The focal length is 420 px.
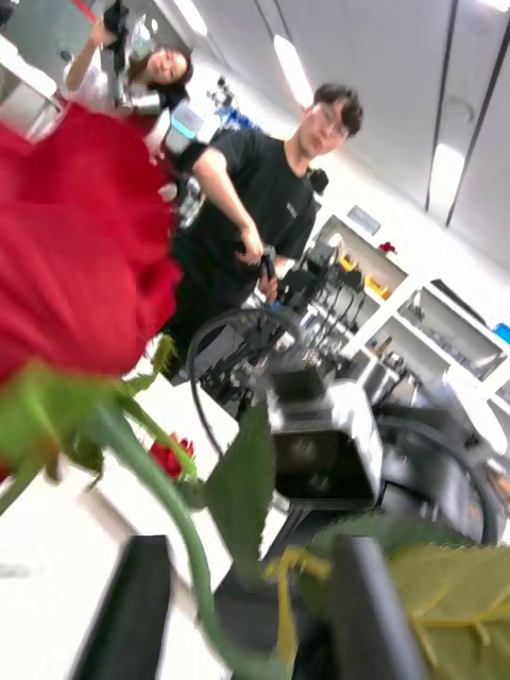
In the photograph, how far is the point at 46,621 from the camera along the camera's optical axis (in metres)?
0.40

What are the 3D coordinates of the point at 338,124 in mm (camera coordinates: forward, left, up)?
(1301, -269, 678)

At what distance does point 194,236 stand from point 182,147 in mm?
842

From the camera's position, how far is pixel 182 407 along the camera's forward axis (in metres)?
0.77

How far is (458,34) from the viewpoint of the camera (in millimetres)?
2621

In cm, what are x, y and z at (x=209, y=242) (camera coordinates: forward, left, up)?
(143.9, 14.8, 33.7)

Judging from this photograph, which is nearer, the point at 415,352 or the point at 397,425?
the point at 397,425

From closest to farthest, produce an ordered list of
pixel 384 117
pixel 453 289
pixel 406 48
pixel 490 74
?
1. pixel 490 74
2. pixel 406 48
3. pixel 384 117
4. pixel 453 289

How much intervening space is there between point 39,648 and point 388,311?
5418mm

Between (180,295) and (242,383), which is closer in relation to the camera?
(242,383)

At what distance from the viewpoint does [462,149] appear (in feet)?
12.09

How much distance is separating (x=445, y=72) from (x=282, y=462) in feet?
12.25

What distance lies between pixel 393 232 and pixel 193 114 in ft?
13.82

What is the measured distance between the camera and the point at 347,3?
3.15 metres

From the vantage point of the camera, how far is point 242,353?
1.10 meters

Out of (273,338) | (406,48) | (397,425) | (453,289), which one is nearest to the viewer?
(397,425)

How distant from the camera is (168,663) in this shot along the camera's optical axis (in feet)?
1.48

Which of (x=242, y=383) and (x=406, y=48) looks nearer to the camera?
(x=242, y=383)

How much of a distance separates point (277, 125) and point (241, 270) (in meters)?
5.23

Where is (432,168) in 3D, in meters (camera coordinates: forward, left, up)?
(4.414, -1.923, 1.837)

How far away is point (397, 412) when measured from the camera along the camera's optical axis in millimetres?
262

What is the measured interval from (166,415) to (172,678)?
373 millimetres

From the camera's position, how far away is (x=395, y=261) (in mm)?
5443
